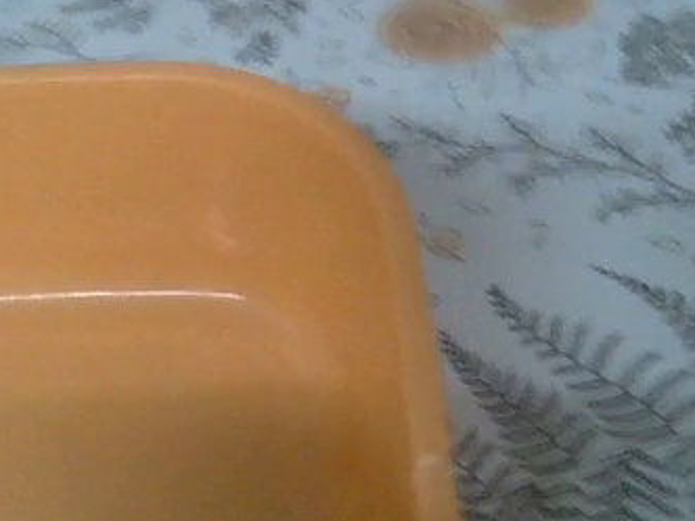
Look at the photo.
* **distant one of pixel <683, 5>, pixel <1, 434>:** pixel <683, 5>
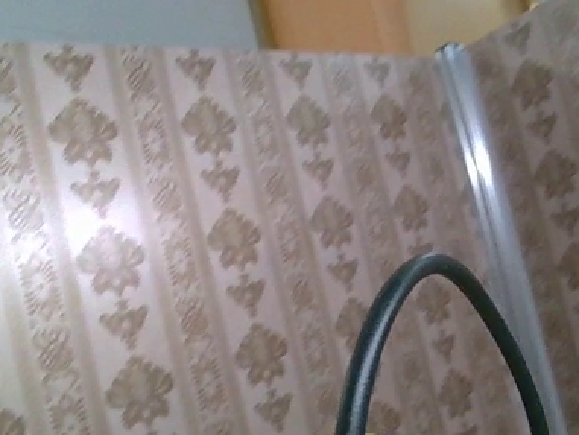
* **distant one of pixel <339, 104>, pixel <195, 35>:** pixel <195, 35>
